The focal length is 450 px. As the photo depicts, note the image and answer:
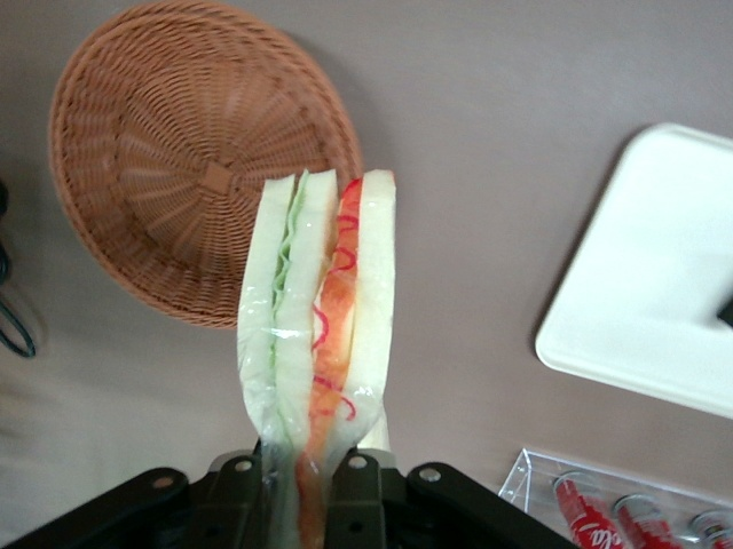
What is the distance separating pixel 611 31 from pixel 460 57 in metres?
0.125

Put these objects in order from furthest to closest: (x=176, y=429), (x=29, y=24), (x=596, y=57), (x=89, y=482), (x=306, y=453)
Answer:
(x=89, y=482) → (x=176, y=429) → (x=29, y=24) → (x=596, y=57) → (x=306, y=453)

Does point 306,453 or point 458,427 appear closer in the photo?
point 306,453

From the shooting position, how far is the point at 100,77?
0.386 metres

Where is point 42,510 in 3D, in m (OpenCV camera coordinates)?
(-0.506, 0.358, 0.687)

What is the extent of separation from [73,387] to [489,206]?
1.879 ft

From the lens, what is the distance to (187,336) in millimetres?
535

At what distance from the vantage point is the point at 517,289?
47.1 centimetres

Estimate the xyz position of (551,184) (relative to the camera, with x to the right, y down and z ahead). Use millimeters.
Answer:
(175, -92, 426)

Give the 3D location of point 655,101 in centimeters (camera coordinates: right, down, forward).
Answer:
(25.2, -15.8, 38.9)

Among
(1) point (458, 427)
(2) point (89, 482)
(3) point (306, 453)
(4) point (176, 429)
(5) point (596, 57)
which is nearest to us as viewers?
(3) point (306, 453)

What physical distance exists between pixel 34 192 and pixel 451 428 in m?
0.549

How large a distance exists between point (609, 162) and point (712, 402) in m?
0.310

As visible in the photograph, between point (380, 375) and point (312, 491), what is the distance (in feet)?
0.115

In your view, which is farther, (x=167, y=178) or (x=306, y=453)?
(x=167, y=178)

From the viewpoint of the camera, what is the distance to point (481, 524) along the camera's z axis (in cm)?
8.8

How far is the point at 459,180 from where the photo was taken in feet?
1.419

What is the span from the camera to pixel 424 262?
469 mm

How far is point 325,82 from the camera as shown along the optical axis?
35.7 cm

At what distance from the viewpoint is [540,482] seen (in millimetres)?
571

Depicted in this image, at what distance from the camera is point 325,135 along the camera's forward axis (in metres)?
0.399

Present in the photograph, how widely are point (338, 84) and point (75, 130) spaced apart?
244mm

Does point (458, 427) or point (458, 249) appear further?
point (458, 427)
